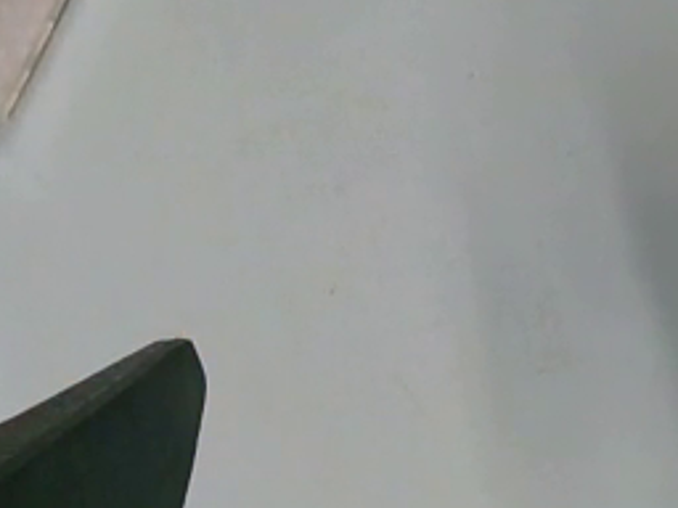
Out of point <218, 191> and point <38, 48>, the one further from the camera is point <38, 48>.
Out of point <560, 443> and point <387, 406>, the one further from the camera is point <387, 406>.
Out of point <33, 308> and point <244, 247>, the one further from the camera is point <33, 308>.
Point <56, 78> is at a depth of 38.3 cm.
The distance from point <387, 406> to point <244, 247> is 7.0 cm.
